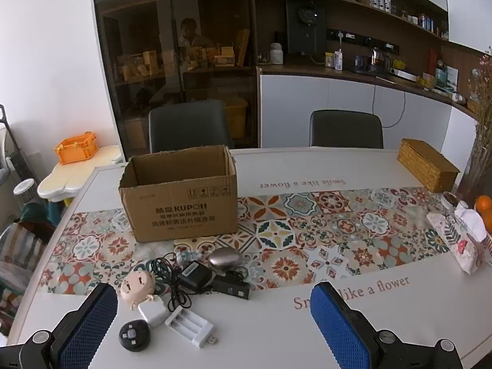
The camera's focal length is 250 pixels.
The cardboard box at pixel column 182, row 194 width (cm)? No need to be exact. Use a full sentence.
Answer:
The physical width of the cardboard box at pixel column 182, row 194 comes out to 23 centimeters.
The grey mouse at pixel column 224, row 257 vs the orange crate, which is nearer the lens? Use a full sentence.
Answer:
From the camera's viewpoint, the closer of the grey mouse at pixel column 224, row 257 and the orange crate is the grey mouse.
